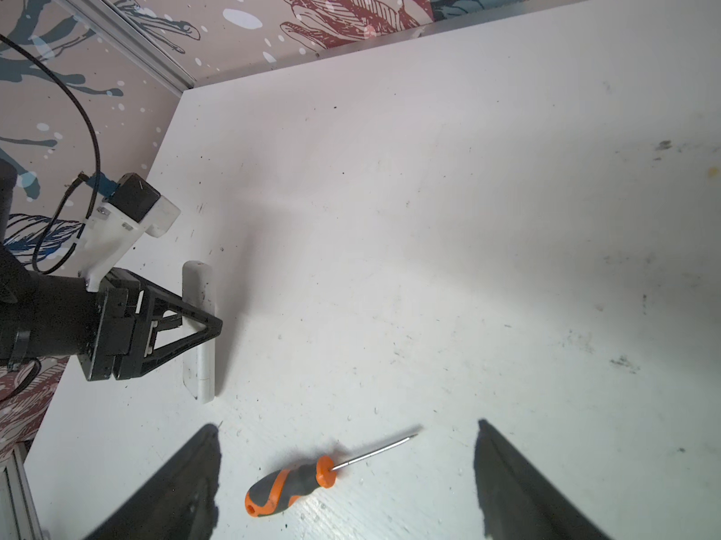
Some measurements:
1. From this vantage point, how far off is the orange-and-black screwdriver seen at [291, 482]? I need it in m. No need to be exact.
Maybe 0.23m.
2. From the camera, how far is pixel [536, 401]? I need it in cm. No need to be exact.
It's roughly 19cm from the lens.
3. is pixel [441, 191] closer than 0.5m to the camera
Yes
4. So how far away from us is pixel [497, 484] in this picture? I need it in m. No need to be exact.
Pixel [497, 484] sits about 0.08m away.
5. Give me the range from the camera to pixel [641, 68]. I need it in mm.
About 206mm from the camera.
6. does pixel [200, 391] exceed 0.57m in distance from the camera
No
